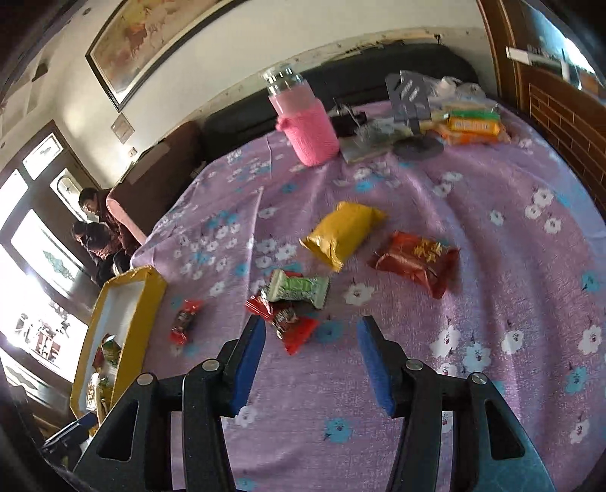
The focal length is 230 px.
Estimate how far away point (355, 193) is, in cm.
28.7
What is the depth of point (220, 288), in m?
0.284
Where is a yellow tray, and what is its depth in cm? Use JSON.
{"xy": [129, 299], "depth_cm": 36.4}
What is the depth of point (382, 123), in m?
0.311
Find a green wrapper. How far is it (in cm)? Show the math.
Location: (285, 287)
Edges: (269, 284), (326, 294)
Apparent size = sqrt((326 - 269)**2 + (294 - 284)**2) = 58 px
Actual size ~ 5.5 cm
Depth = focal length * actual size / apparent size = 230 * 5.5 / 58 = 21.8 cm
